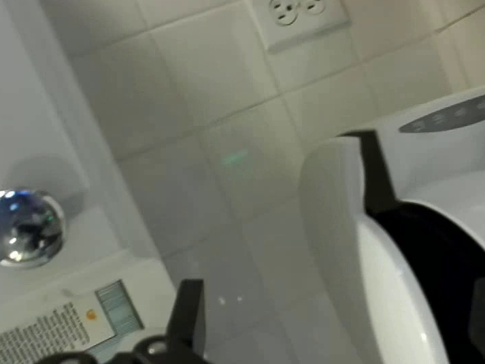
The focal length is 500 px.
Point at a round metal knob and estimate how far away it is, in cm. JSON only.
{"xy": [20, 228], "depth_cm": 18.6}
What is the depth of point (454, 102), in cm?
33.6
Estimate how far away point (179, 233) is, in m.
0.528
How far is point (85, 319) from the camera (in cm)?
32.5
